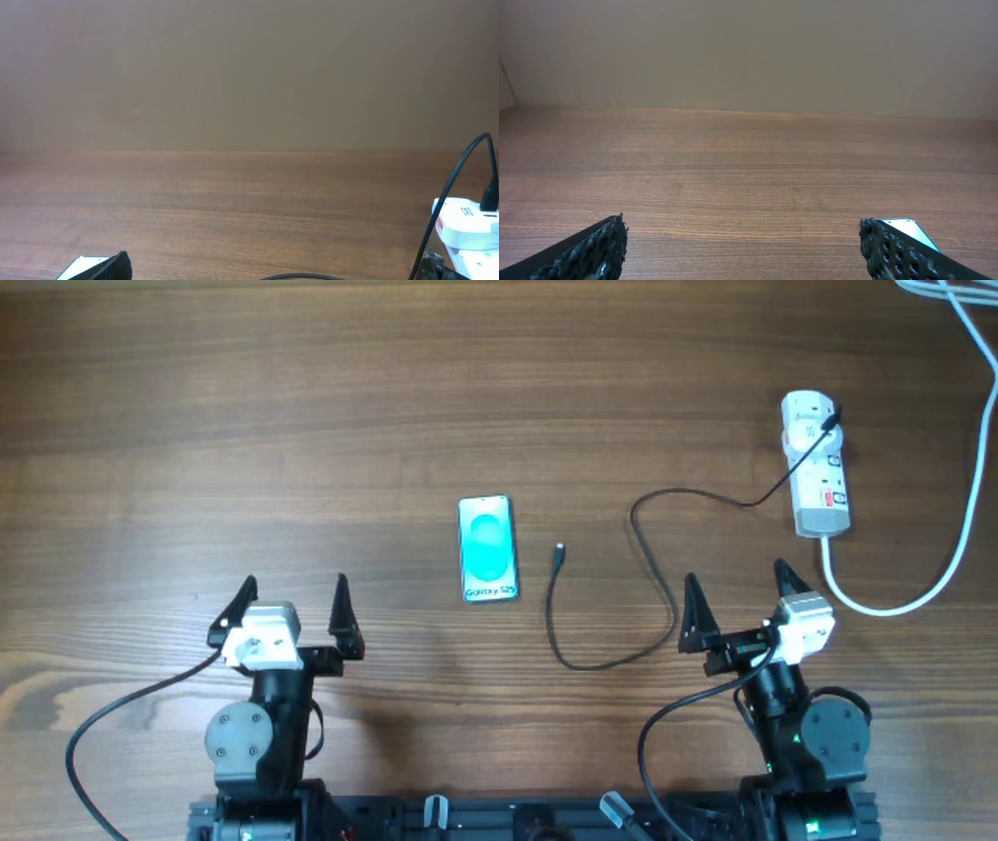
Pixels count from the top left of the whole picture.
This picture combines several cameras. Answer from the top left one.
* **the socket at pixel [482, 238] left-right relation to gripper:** right
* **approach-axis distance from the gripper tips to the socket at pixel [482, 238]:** 17.0cm
